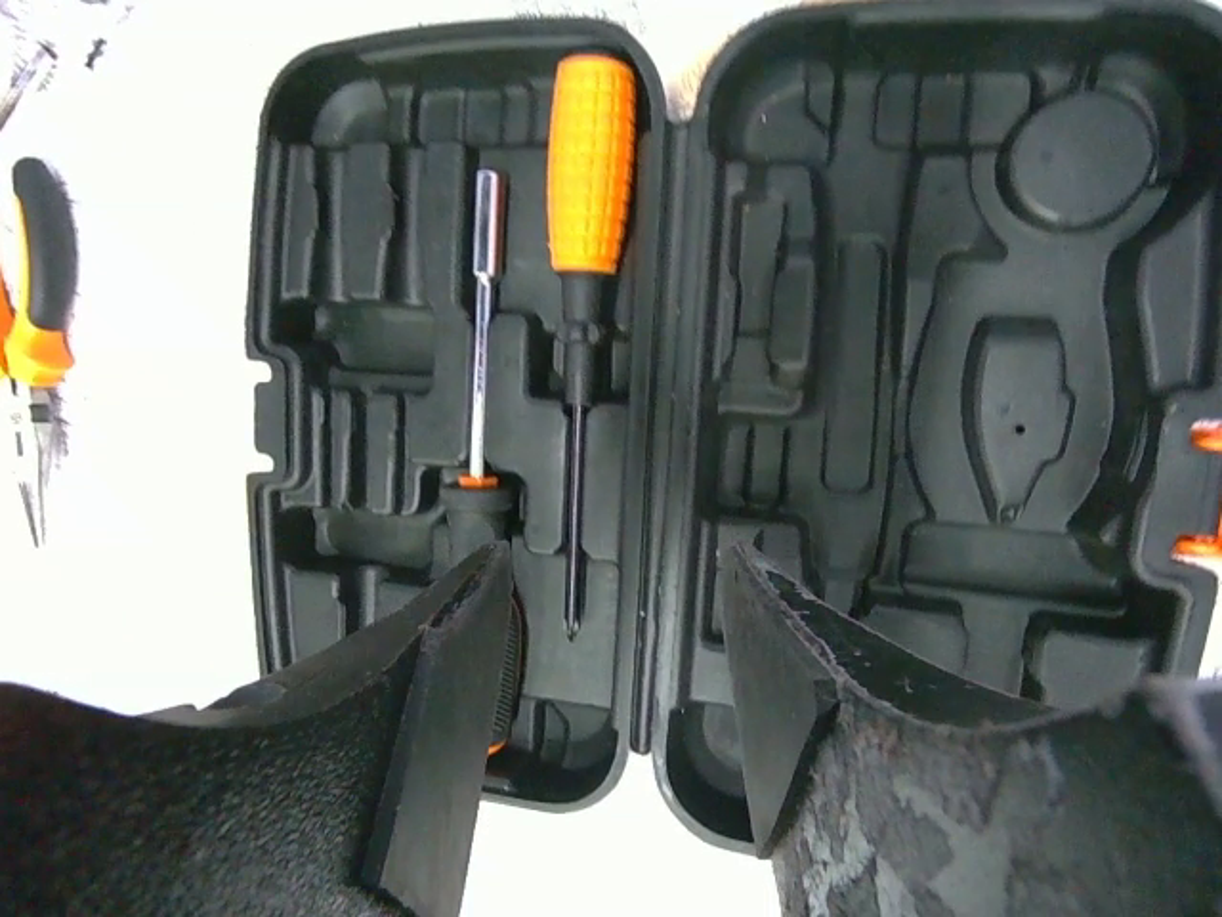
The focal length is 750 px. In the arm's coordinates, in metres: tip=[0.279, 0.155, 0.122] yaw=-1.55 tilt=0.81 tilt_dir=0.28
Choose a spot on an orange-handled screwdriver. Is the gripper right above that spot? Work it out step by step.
Orange-handled screwdriver: pixel (592, 142)
Spot straight below the gripper: (693, 498)
Error right in the image ≈ -0.029 m
Error up in the image ≈ 0.108 m
Image right, in the arm's axes = (cos(yaw), sin(yaw)) = (cos(-1.55), sin(-1.55)) = (0.021, -1.000)
Image up, in the arm's axes = (-sin(yaw), cos(yaw)) = (1.000, 0.021)
Move = error right × image right + error up × image up = -0.029 × (0.021, -1.000) + 0.108 × (1.000, 0.021) = (0.107, 0.031) m
Target = tip + move = (0.279, 0.155) + (0.107, 0.031) = (0.386, 0.186) m
Distance to move = √(0.107² + 0.031²) = 0.111 m
Lined up (within 0.02 m)? 0.111 ≥ 0.02, so no
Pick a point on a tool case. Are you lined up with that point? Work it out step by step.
Tool case: pixel (909, 352)
Spot straight below the gripper: (693, 498)
Error right in the image ≈ 0.064 m
Error up in the image ≈ 0.046 m
Image right, in the arm's axes = (cos(yaw), sin(yaw)) = (cos(-1.55), sin(-1.55)) = (0.021, -1.000)
Image up, in the arm's axes = (-sin(yaw), cos(yaw)) = (1.000, 0.021)
Move = error right × image right + error up × image up = 0.064 × (0.021, -1.000) + 0.046 × (1.000, 0.021) = (0.047, -0.063) m
Target = tip + move = (0.279, 0.155) + (0.047, -0.063) = (0.326, 0.092) m
Distance to move = √(0.047² + (-0.063)²) = 0.079 m
Lined up (within 0.02 m)? 0.079 ≥ 0.02, so no
